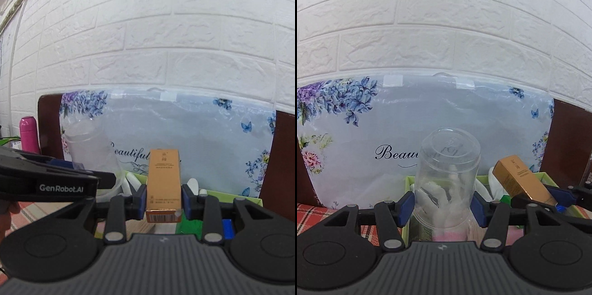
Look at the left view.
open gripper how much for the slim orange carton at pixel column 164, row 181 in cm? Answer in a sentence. The width across the slim orange carton at pixel column 164, row 181 works out to 2.7 centimeters.
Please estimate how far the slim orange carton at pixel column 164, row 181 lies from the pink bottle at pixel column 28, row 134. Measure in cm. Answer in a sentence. The actual distance between the slim orange carton at pixel column 164, row 181 and the pink bottle at pixel column 28, row 134 is close to 48.7 centimeters.
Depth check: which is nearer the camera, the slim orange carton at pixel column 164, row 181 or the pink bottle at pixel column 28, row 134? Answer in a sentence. In this photo, of the slim orange carton at pixel column 164, row 181 and the pink bottle at pixel column 28, row 134, the one closer to the camera is the slim orange carton.
